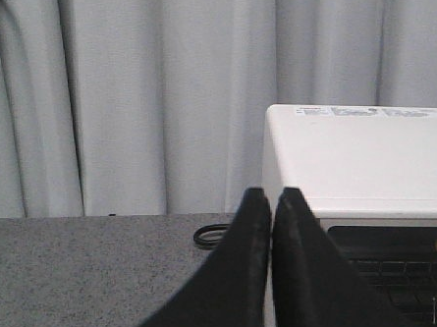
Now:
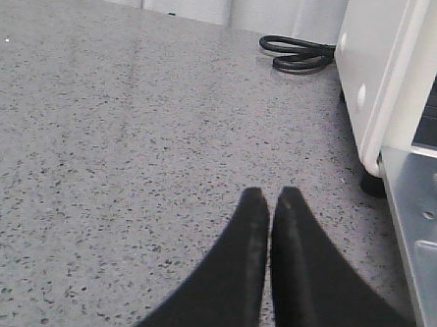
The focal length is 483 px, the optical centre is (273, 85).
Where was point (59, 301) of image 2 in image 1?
out of view
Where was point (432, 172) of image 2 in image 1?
out of view
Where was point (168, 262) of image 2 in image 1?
out of view
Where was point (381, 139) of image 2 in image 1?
out of view
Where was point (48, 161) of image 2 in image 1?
out of view
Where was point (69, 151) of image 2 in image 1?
out of view
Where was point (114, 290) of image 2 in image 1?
out of view
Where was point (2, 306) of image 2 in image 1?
out of view
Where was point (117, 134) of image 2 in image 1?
out of view
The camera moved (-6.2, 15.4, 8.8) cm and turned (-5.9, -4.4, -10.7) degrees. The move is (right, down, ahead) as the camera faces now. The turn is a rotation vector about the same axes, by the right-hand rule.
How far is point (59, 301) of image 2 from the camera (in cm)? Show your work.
Same point in image 1: out of view, so can't triangulate
Depth by eye ≈ 20.0 cm
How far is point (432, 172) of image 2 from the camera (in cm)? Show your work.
Same point in image 1: out of view, so can't triangulate
Depth by eye ≈ 27.4 cm
